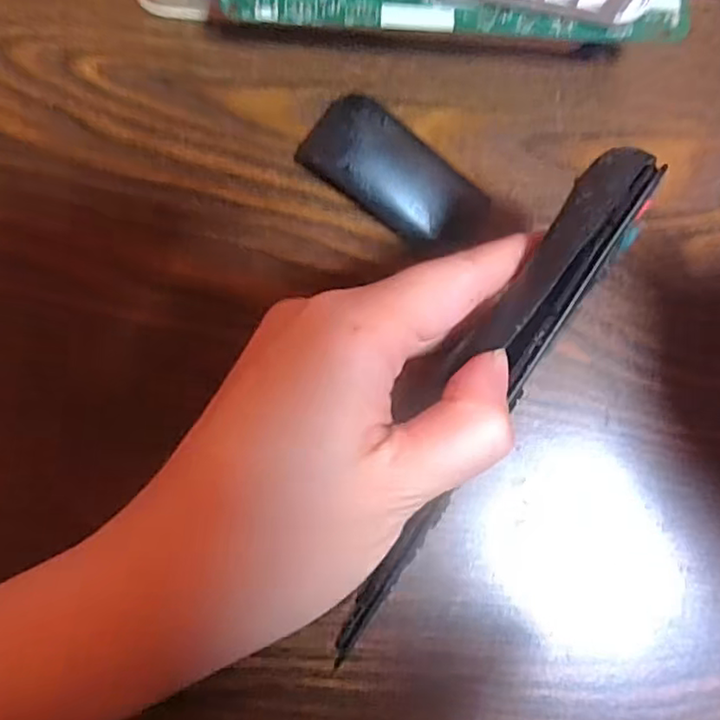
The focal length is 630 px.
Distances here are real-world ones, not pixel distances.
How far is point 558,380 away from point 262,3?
0.554 feet

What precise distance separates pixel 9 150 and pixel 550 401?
8.52 inches

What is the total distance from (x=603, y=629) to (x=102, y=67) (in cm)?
27.9

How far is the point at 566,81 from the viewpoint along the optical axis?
9.60 inches

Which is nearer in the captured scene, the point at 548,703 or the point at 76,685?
the point at 76,685

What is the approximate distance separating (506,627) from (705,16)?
0.845 ft

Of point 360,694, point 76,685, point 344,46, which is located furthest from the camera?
point 344,46

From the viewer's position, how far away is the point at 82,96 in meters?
0.239

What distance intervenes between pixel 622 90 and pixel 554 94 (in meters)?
0.029

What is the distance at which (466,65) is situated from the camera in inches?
9.63

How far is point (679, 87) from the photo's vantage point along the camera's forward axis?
24.2cm

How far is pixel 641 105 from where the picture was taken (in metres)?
0.243

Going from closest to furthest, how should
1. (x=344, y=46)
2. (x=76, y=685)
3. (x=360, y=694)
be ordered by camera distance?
(x=76, y=685) < (x=360, y=694) < (x=344, y=46)

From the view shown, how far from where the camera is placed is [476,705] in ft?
0.730

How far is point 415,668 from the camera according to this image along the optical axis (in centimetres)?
22.4

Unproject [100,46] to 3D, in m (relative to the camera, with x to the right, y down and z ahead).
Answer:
(-0.095, -0.116, 0.243)

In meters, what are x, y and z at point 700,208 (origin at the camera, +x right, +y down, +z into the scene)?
(0.138, -0.062, 0.240)

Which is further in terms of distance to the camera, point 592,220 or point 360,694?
point 360,694

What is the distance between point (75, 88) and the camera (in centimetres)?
23.9

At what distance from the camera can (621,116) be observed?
0.242 m

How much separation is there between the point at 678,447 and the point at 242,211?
0.190m

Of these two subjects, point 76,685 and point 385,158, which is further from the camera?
point 385,158

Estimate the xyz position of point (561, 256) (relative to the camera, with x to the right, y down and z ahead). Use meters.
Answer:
(0.052, -0.026, 0.156)
